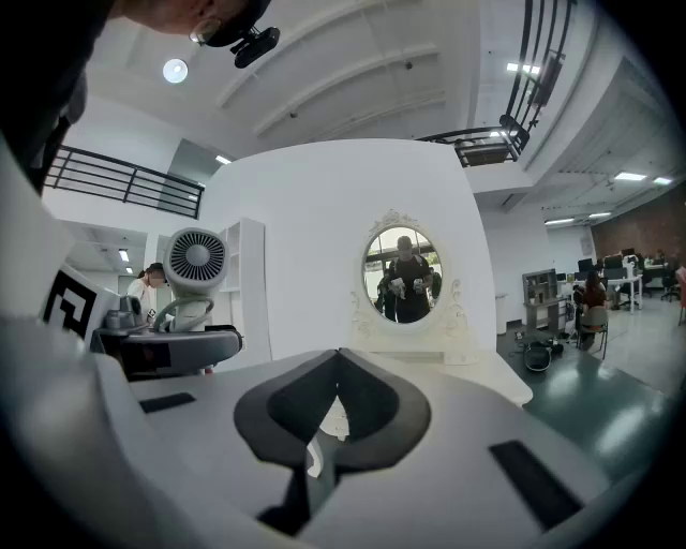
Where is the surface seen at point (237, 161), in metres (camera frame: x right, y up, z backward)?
(-1.640, 1.721, -1.971)

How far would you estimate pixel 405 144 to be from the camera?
90.4 cm

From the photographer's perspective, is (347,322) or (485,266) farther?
(347,322)

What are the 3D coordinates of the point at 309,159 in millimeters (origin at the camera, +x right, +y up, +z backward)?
(-298, 1009, -1267)

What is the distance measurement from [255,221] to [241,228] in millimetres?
182

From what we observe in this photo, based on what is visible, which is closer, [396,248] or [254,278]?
[396,248]

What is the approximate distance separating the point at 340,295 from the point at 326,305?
5.01 inches

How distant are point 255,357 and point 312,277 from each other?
87.7 centimetres

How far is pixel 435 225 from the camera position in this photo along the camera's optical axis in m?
0.795

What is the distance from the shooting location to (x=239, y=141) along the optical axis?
11.637 ft

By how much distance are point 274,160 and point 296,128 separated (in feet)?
12.609

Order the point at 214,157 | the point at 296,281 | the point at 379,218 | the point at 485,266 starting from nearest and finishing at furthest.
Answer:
the point at 485,266
the point at 379,218
the point at 296,281
the point at 214,157

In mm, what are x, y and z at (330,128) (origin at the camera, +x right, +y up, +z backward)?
(-353, 4289, -3891)

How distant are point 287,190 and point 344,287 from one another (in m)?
1.040

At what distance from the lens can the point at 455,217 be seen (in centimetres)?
75.5

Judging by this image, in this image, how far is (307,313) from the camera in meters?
1.147

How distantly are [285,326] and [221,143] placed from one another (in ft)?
17.558

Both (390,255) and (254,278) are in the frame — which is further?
(254,278)

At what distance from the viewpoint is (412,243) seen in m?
0.866

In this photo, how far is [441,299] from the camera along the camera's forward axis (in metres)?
0.763

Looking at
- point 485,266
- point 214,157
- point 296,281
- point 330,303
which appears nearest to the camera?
point 485,266

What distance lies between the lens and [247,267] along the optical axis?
4.087 feet

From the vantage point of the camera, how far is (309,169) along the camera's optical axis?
4.092 ft
